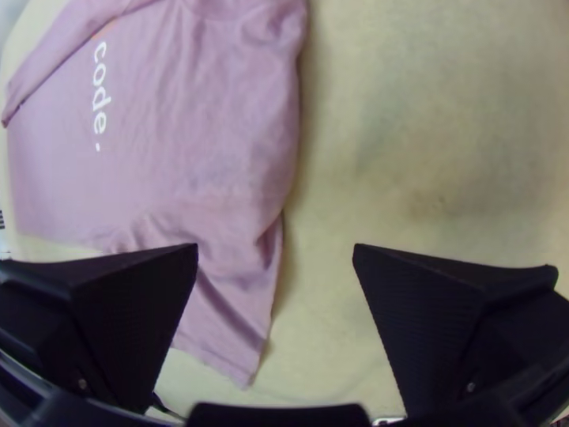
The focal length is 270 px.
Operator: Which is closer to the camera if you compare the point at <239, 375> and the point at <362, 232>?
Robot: Should be the point at <362, 232>.
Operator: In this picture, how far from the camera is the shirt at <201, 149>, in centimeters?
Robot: It's about 16.2 cm away.
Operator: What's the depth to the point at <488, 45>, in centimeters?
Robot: It's roughly 9.2 cm from the lens.
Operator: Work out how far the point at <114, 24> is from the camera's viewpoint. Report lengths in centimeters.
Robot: About 16.5 cm.
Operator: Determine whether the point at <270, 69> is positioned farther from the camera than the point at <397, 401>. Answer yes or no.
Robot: no
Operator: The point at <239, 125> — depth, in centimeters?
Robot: 14.9 cm.
